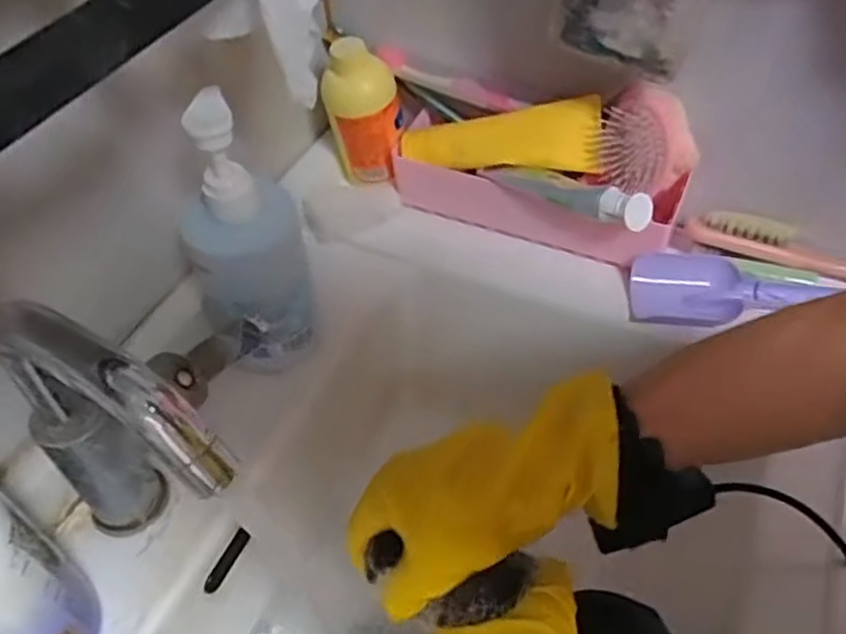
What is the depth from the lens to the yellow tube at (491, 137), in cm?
59.2
